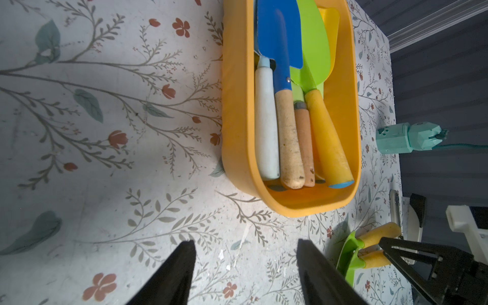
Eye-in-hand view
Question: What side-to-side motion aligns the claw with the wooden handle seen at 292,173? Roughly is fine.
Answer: 45 mm to the right

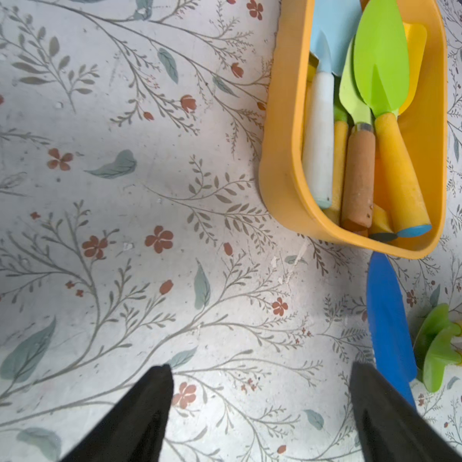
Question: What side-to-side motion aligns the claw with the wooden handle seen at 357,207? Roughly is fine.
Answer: 76 mm to the right

